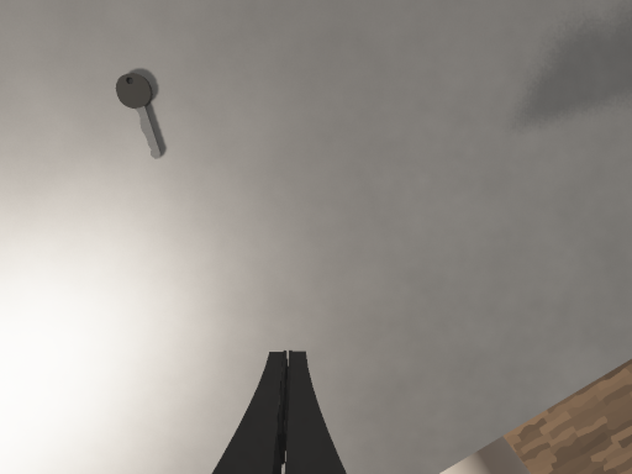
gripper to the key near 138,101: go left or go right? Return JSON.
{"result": "left"}
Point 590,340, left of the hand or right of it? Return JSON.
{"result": "right"}
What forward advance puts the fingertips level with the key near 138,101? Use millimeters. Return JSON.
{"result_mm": 142}
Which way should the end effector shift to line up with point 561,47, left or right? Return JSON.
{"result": "right"}
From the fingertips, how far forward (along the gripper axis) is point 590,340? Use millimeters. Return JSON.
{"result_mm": 103}
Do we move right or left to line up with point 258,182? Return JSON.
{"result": "left"}
